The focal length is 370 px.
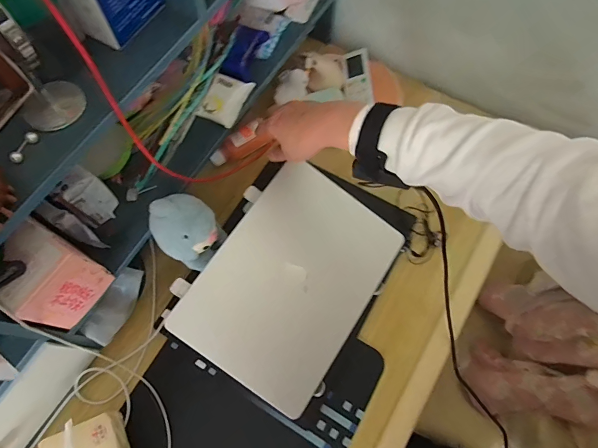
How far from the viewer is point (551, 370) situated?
65.3cm

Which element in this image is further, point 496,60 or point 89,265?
point 496,60

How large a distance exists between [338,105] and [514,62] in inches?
15.66

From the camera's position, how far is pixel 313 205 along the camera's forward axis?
0.63 metres

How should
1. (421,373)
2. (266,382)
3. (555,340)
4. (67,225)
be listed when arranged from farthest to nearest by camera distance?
(555,340), (421,373), (266,382), (67,225)

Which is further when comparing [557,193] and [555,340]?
[555,340]

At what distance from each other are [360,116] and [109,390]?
20.46 inches

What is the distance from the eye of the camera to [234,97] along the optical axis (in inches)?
21.84

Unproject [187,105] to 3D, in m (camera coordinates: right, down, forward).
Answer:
(-0.163, -0.172, 0.533)

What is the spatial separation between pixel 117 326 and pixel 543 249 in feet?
1.68

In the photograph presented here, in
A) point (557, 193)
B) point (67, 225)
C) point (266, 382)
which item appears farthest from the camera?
point (266, 382)

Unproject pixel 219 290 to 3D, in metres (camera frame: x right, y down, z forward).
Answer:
(-0.112, 0.092, 0.515)

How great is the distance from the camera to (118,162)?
1.746ft

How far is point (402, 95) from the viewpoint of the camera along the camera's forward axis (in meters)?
0.71

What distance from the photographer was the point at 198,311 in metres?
0.49

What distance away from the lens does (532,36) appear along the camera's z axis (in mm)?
579

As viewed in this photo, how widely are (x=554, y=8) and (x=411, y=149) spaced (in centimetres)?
38.8

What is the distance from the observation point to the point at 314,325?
0.56m

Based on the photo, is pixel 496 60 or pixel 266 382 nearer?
pixel 266 382

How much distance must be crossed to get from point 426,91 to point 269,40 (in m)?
0.32

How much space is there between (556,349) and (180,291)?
590 mm

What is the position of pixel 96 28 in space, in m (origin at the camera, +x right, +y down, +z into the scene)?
(-0.198, -0.190, 0.354)

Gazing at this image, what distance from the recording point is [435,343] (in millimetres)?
566
